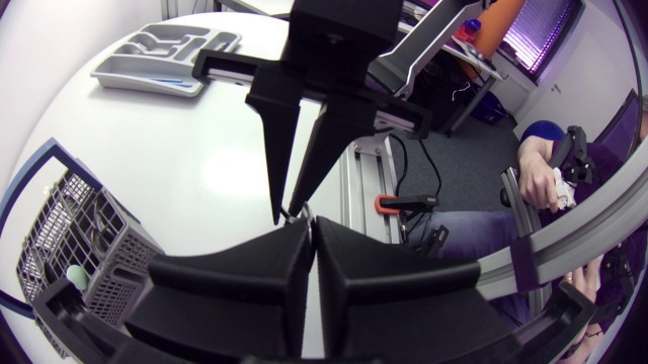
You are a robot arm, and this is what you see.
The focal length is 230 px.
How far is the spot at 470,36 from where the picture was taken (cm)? 137.4
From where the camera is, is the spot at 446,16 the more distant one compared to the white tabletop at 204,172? no
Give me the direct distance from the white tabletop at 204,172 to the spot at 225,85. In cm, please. 22.7
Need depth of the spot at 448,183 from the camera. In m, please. 1.422
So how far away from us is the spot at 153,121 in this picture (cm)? 36.9
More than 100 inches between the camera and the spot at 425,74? no
